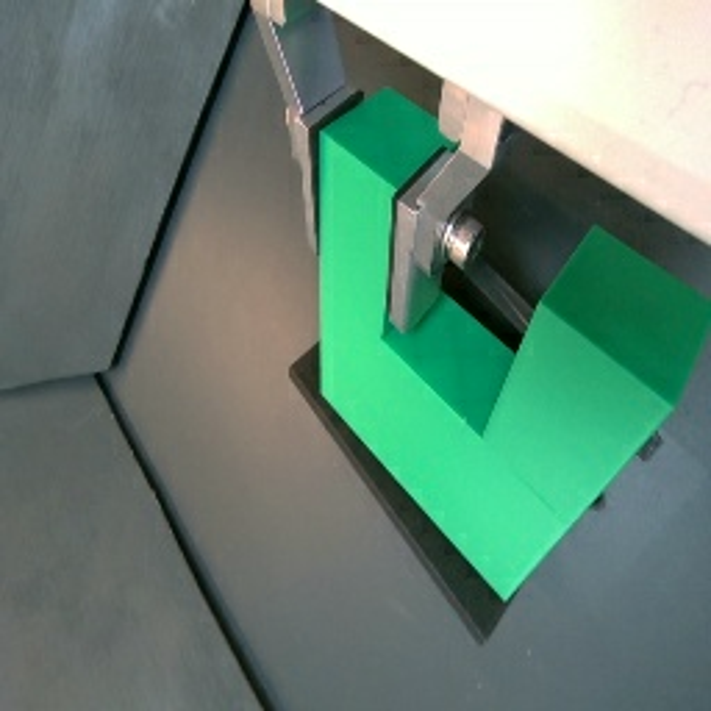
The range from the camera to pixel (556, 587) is 185 millimetres.
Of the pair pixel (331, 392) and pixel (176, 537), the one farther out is pixel (176, 537).
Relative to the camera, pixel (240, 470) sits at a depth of 276 millimetres.
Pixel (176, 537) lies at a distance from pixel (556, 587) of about 247 millimetres.
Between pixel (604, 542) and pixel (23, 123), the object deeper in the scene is pixel (23, 123).
